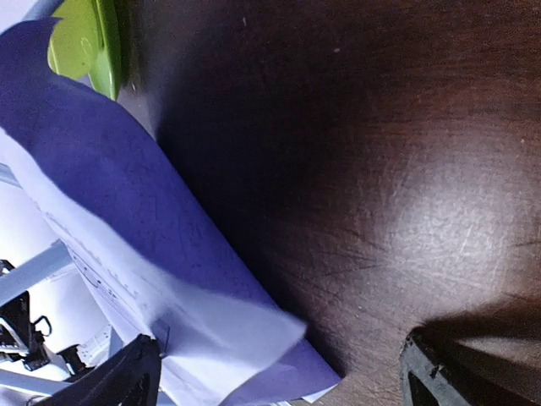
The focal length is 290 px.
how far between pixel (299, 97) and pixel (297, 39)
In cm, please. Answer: 1.8 cm.
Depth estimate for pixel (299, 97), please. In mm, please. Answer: 83 mm.
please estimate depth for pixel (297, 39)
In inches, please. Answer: 2.9 in.
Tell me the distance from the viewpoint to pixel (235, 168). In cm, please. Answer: 13.3 cm.
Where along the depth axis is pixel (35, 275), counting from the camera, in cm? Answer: 15.8 cm.
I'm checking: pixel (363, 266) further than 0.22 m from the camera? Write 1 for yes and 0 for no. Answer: 0
